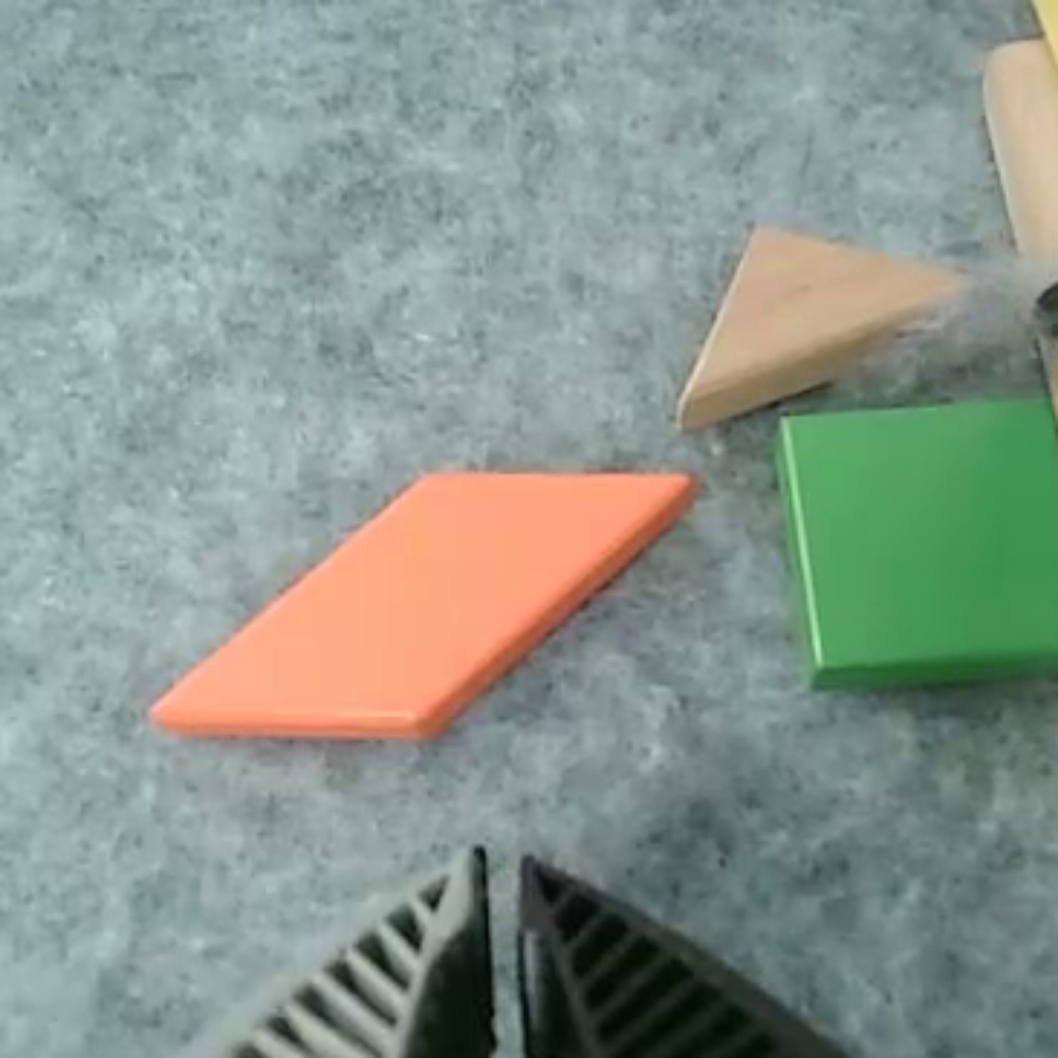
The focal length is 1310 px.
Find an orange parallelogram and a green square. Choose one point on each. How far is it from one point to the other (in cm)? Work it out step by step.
Orange parallelogram: pixel (429, 599), depth ≈ 15.7 cm
Green square: pixel (940, 539), depth ≈ 15.4 cm
Gap in the image plane ≈ 6.1 cm
Depth gap = 15.7 - 15.4 = 0.3 cm
Straight-line distance = sqrt(gap in the image plane^2 + depth gap^2) = sqrt(6.1^2 + 0.3^2) = 6.1 cm
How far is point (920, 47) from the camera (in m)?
0.196
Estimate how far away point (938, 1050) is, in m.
0.144
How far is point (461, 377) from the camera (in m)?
0.172
